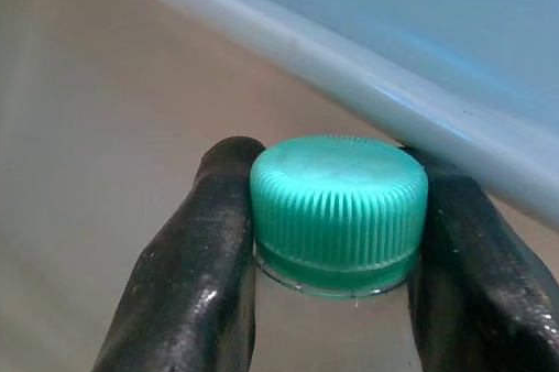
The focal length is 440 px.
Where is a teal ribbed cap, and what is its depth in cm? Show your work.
Location: (339, 203)
Opposite edges: (252, 205), (422, 220)
Size in the image = sqrt((422 - 252)^2 + (220 - 205)^2) = 171 px
Physical size ≈ 2.7 cm
Distance from the camera = focal length * physical size / size in the image = 440 * 2.7 / 171 = 6.9 cm
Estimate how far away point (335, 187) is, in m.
0.067
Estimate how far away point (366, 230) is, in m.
0.063
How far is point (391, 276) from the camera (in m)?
0.068
